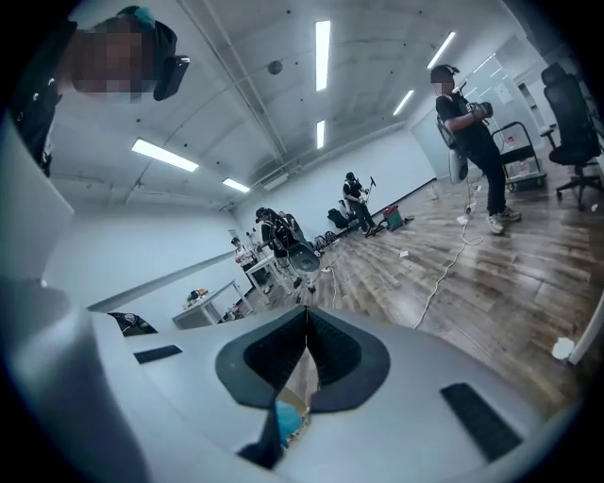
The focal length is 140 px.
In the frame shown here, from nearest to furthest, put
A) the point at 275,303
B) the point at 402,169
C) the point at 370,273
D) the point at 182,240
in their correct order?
the point at 370,273 < the point at 275,303 < the point at 182,240 < the point at 402,169

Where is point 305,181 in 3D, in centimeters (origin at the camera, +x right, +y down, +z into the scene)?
(1.3, -208.0, 520.2)

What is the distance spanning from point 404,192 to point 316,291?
17.680ft

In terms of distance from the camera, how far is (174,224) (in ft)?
9.102

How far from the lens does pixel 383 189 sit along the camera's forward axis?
16.289 ft

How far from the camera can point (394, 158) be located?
476.4 cm

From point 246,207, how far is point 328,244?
141.30 inches

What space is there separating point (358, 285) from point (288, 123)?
13.716 ft

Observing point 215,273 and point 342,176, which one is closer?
point 215,273

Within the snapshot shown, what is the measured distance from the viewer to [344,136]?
4442 mm

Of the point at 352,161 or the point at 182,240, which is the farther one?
the point at 352,161

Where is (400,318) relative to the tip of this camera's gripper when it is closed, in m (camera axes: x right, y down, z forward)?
(0.705, 0.546, 0.735)

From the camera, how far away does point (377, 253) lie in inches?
84.11

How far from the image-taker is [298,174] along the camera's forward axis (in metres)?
5.196

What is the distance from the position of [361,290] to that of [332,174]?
466.5cm

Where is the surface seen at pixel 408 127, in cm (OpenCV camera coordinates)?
(446.2, -470.4, 444.7)

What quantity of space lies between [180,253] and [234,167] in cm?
270.6

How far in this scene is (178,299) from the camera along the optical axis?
2.138 meters

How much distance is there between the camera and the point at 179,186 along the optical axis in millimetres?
2802

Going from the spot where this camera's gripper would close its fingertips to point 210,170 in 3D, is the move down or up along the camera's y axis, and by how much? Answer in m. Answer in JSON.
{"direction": "up", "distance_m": 1.782}

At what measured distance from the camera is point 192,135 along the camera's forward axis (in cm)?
196.4

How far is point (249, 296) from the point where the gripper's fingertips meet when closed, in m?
4.428

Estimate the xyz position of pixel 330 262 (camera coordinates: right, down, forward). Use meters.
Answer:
(0.552, 0.563, 2.987)

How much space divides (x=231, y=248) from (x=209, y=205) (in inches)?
66.53

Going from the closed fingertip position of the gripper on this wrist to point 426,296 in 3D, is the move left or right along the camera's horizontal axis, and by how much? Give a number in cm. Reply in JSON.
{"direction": "right", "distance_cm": 93.9}

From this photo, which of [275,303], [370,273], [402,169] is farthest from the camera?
[402,169]
